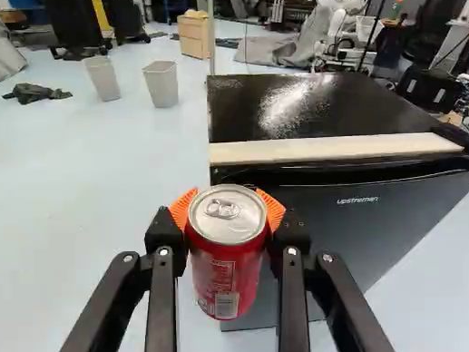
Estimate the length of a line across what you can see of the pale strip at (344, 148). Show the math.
Actual size ≈ 42.7 cm
Edge pixels: (208, 155), (454, 143)
Apparent size = √((454 − 208)² + (155 − 143)²) = 246 px
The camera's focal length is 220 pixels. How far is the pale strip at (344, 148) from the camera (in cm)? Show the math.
Depth = focal length × actual size / apparent size = 220 × 42.7 / 246 = 38.2 cm
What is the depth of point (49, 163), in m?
1.521
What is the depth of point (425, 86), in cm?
134.6
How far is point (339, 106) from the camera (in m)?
0.483
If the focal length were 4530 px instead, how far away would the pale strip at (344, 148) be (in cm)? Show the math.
Depth = focal length × actual size / apparent size = 4530 × 42.7 / 246 = 786.3 cm
